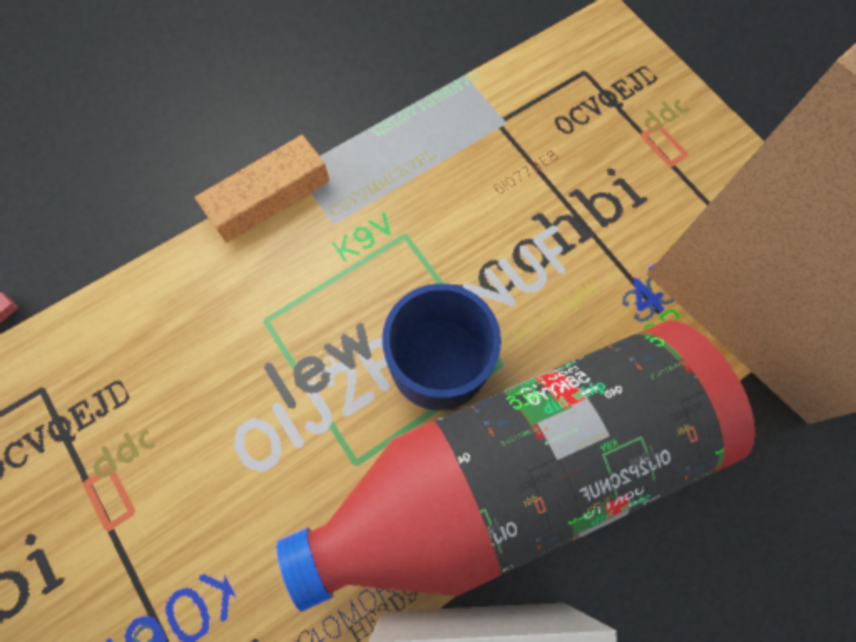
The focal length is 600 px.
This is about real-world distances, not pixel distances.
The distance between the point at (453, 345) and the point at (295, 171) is 12.9cm.
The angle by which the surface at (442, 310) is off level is 87 deg.
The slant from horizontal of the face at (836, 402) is 90 deg.
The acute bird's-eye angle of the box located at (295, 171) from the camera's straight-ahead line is 52 deg.
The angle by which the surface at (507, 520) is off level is 26 deg.
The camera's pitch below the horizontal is 71 deg.
